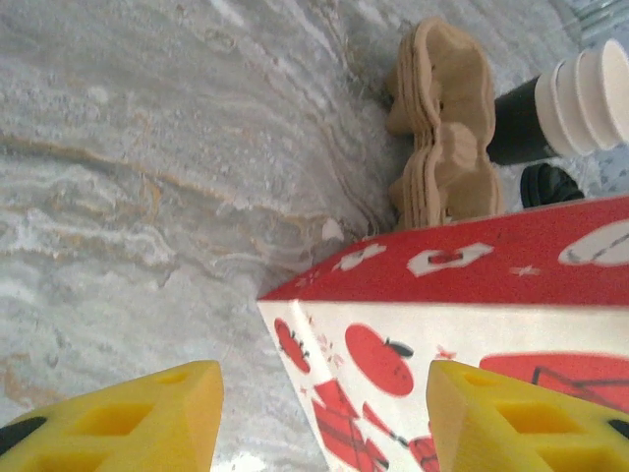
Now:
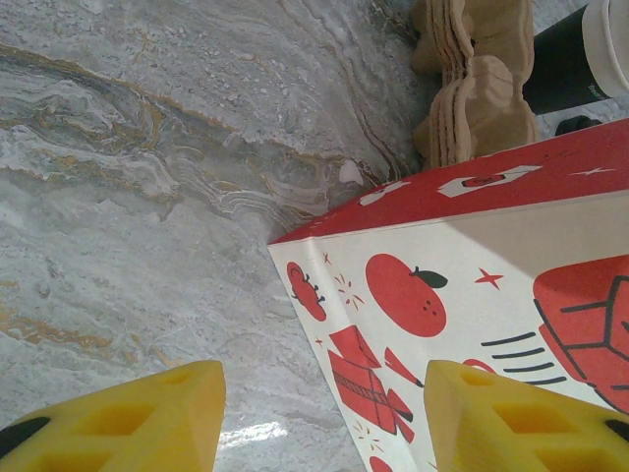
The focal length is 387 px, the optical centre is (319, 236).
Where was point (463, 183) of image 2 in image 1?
[428, 259]
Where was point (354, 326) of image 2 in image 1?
[335, 380]
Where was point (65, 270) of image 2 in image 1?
[72, 340]
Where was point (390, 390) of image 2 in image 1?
[368, 440]
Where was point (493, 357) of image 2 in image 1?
hidden
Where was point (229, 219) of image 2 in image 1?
[221, 282]
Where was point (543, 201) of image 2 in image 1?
[486, 301]
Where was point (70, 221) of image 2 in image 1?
[77, 294]
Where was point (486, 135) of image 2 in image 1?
[455, 190]
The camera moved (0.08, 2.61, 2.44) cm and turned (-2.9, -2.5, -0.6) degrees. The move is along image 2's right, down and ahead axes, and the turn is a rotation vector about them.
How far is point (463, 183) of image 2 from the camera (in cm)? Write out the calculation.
Match in image 1: (428, 259)
Lens distortion: small
With the camera's turn undone = (428, 259) rotated by (2.9, 2.5, 0.6) degrees = (446, 241)
Parallax in y = 241 - 183 = 58 px
Pixels from centre = 241 - 236 = 5 px
Depth = (focal length * move down - pixels from centre * move ahead) / parallax = (387 * 2.61 - 5 * 2.44) / 58 = (1010.07 - 12.2) / 58 = 997.87 / 58 = 17.2 cm
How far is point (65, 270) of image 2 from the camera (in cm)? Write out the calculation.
Match in image 1: (72, 340)
Lens distortion: small
With the camera's turn undone = (72, 340) rotated by (2.9, 2.5, 0.6) degrees = (97, 314)
Parallax in y = 314 - 270 = 44 px
Pixels from centre = 314 - 236 = 78 px
Depth = (focal length * move down - pixels from centre * move ahead) / parallax = (387 * 2.61 - 78 * 2.44) / 44 = (1010.07 - 190.32) / 44 = 819.75 / 44 = 18.6 cm
